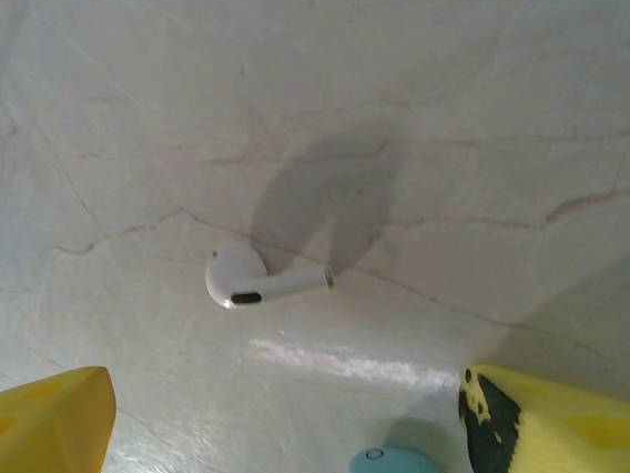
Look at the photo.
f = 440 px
1. Does the ray from the fingers go within 30 mm of the white earbud at (261, 280)? (yes/no)
yes
2. Measured only along the gripper's pointing direction, how far away from the fingertips is the white earbud at (261, 280)? Roughly is fine. Reply in plain English.
Something like 19 mm.
